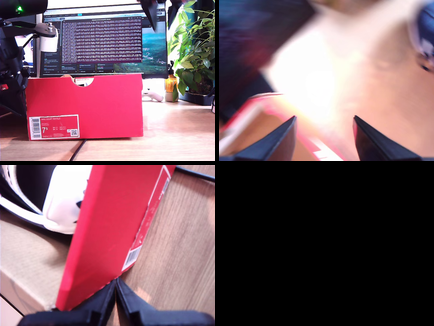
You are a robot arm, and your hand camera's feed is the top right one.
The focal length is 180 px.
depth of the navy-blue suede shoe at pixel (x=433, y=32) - 30.9 cm
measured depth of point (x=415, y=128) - 33.4 cm
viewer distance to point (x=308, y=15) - 30.9 cm
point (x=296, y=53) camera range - 42.6 cm
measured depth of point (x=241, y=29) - 24.0 cm
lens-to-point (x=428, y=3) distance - 31.6 cm
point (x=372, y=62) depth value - 37.1 cm
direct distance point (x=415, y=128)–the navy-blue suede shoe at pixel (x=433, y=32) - 17.2 cm
